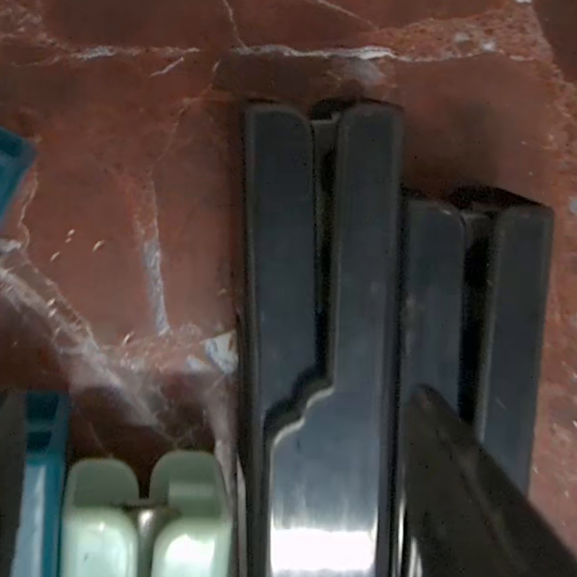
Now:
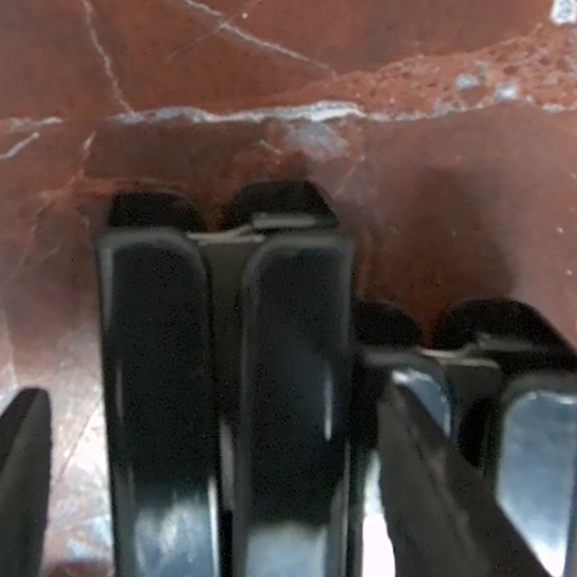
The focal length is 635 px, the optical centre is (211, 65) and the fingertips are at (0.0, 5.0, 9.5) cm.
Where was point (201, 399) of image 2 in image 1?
[306, 220]
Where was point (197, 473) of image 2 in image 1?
[303, 269]
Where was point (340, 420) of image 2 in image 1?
[396, 237]
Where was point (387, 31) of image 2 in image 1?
[410, 1]
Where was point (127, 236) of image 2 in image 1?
[263, 106]
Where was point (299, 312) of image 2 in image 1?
[372, 156]
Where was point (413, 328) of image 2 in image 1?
[432, 193]
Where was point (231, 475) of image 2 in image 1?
[325, 273]
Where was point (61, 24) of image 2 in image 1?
out of view
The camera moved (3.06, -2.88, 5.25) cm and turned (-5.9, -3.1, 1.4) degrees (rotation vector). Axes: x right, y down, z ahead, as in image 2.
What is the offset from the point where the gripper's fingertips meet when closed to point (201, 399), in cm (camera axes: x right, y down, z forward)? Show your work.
Match in image 1: (306, 220)
Lens distortion: small
Without the rotation = (306, 220) rotated by (5.9, 3.1, -1.4) degrees = (342, 151)
Parallax in y = 151 − 399 = -248 px
Pixels from centre = 151 − 65 = 86 px
Depth = (focal length × move down − pixels from centre × move ahead) ÷ parallax = (635 × (-2.88) − 86 × 5.25) ÷ (-248) = (-1828.8 − 451.5) ÷ (-248) = -2280.3 ÷ (-248) = 9.2 cm
Right of the camera ≈ -0.1 cm
Down from the camera ≈ 4.5 cm
From the fingertips = (right, down, depth) − fingertips = (-0.1, 4.5, 9.2) − (0.0, 5.0, 9.5) = (-0.1, -0.5, -0.3) cm
Would closing now pinch that exact spot? yes
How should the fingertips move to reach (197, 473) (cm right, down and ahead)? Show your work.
Match in image 1: (303, 269)
Lens distortion: small
Without the rotation = (303, 269) rotated by (5.9, 3.1, -1.4) degrees = (340, 198)
Parallax in y = 198 − 473 = -275 px
Pixels from centre = 198 − 65 = 133 px
Depth = (focal length × move down − pixels from centre × move ahead) ÷ parallax = (635 × (-2.88) − 133 × 5.25) ÷ (-275) = (-1828.8 − 698.25) ÷ (-275) = -2527.05 ÷ (-275) = 9.2 cm
Right of the camera ≈ -0.2 cm
Down from the camera ≈ 5.6 cm
From the fingertips = (right, down, depth) − fingertips = (-0.2, 5.6, 9.2) − (0.0, 5.0, 9.5) = (-0.2, 0.6, -0.3) cm
Would closing now pinch that exact spot? yes
